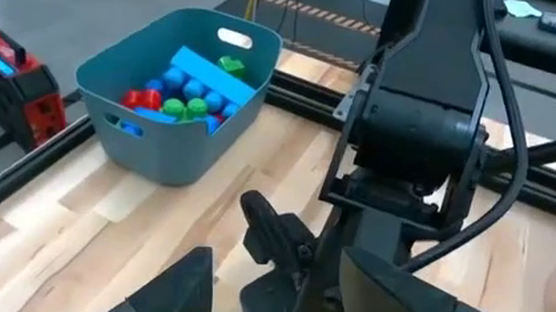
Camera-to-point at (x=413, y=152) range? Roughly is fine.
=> about 26 cm
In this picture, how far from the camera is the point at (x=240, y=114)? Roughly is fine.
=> about 59 cm
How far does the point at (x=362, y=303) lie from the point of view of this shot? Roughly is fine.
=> about 9 cm
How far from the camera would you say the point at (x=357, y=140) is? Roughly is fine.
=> about 27 cm
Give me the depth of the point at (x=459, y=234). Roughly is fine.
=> about 25 cm
